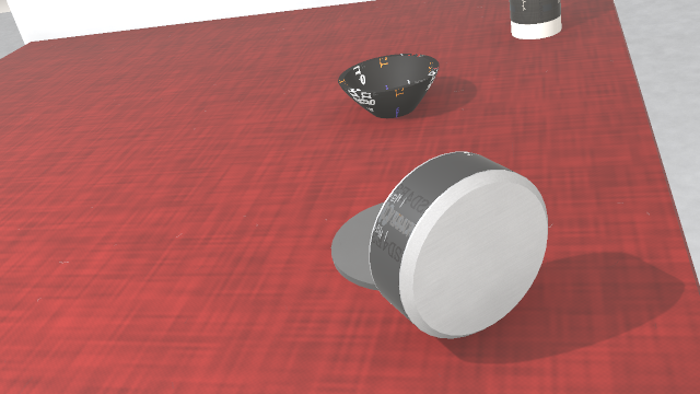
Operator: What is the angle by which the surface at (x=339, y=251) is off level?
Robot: Around 0 degrees.
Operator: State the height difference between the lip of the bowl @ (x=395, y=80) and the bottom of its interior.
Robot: Around 3.1 cm.
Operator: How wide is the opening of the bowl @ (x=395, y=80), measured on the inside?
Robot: Around 7.4 cm.
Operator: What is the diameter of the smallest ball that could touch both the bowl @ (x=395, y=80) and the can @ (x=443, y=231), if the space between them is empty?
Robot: Around 20.6 cm.
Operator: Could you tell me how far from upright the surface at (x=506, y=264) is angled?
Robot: Around 0 degrees.
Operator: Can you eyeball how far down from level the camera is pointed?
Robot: Around 29 degrees.
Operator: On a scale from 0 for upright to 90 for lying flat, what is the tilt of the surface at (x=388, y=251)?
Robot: Around 23 degrees.
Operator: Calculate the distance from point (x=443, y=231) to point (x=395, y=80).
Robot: Around 33.2 cm.
